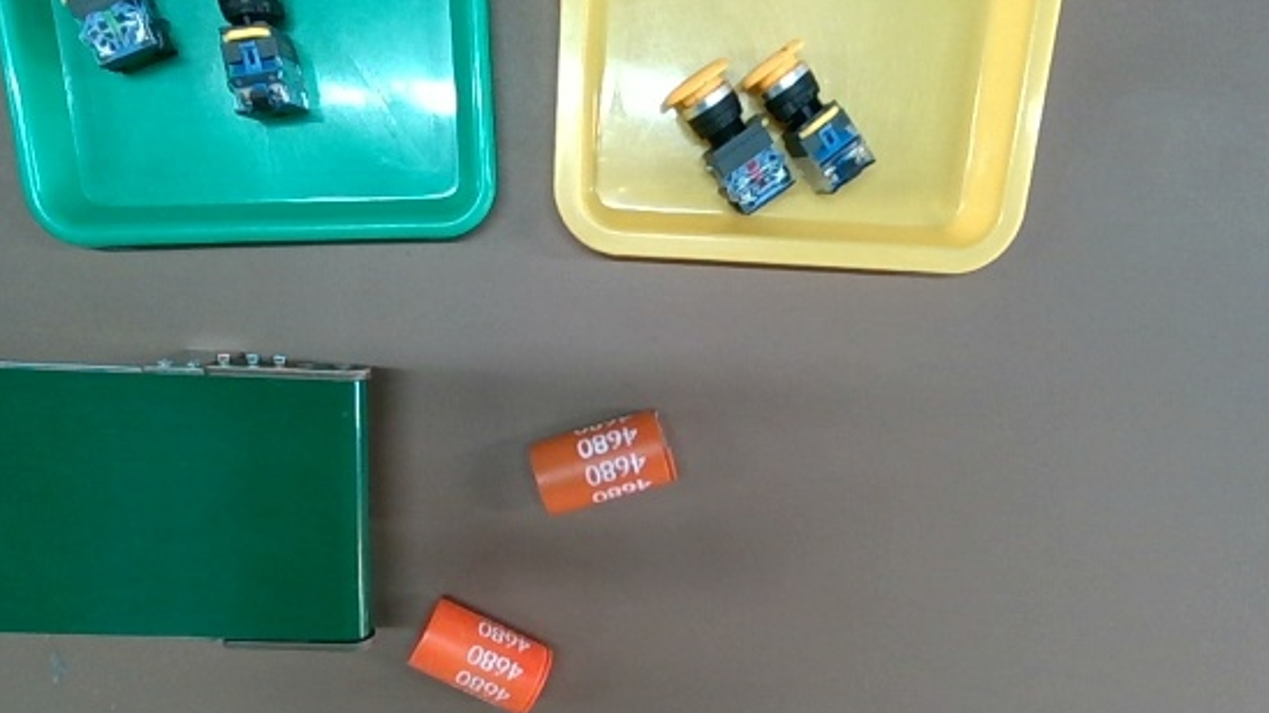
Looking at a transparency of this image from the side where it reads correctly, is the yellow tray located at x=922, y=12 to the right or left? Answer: Right.
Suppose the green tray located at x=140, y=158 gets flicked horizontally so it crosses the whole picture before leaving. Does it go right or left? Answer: Right.
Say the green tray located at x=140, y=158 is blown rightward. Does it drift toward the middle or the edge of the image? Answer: The middle.
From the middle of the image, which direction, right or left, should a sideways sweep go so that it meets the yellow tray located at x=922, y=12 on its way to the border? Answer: Right.
